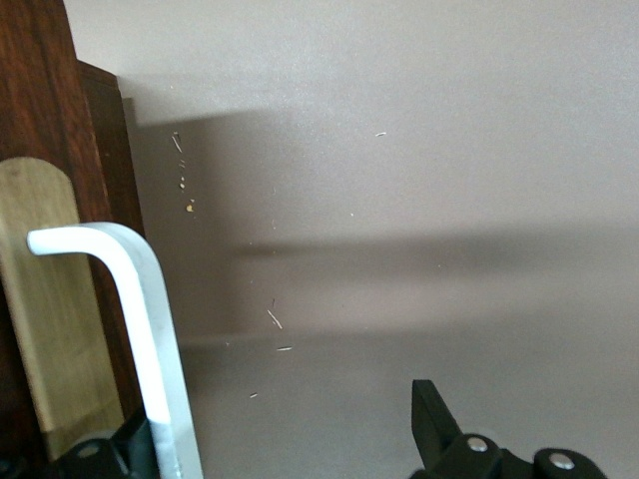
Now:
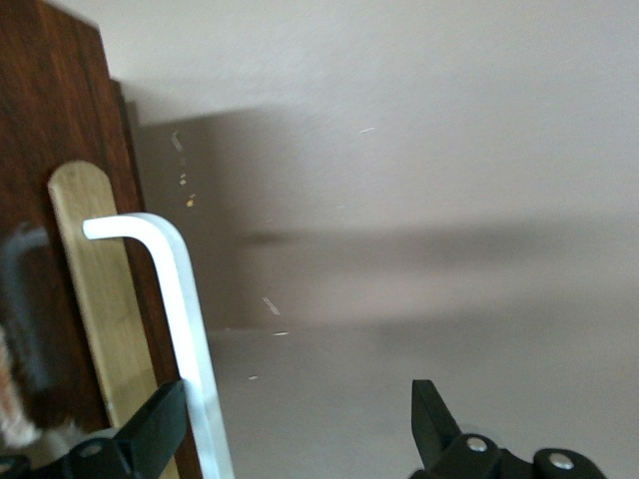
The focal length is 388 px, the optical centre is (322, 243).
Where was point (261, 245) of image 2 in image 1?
[265, 254]
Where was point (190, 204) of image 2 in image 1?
[189, 209]
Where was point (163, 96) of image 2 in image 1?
[163, 93]
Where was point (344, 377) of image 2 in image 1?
[352, 395]
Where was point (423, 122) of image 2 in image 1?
[441, 126]
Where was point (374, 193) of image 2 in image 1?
[388, 200]
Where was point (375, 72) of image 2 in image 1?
[392, 72]
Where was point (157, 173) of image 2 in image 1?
[154, 175]
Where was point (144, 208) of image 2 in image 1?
[139, 212]
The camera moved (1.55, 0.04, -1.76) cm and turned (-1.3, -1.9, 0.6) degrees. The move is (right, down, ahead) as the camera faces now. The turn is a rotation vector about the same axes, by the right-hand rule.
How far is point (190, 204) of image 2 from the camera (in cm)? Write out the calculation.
Same point in image 1: (189, 209)
Lens distortion: small
Without the rotation = (189, 209) rotated by (1.3, 1.9, -0.6) degrees = (203, 202)
Disparity in x = 203 - 190 = 13 px
Pixels from centre = 203 - 322 = -119 px
Depth = (focal length * move right - pixels from centre * move ahead) / disparity = (388 * 1.55 - (-119) * (-1.76)) / 13 = (601.4 - 209.44) / 13 = 391.96 / 13 = 30.2 cm
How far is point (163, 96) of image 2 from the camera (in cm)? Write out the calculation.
Same point in image 1: (163, 93)
Lens distortion: small
Without the rotation = (163, 93) rotated by (1.3, 1.9, -0.6) degrees = (175, 86)
Disparity in x = 175 - 163 = 12 px
Pixels from centre = 175 - 322 = -147 px
Depth = (focal length * move right - pixels from centre * move ahead) / disparity = (388 * 1.55 - (-147) * (-1.76)) / 12 = (601.4 - 258.72) / 12 = 342.68 / 12 = 28.6 cm
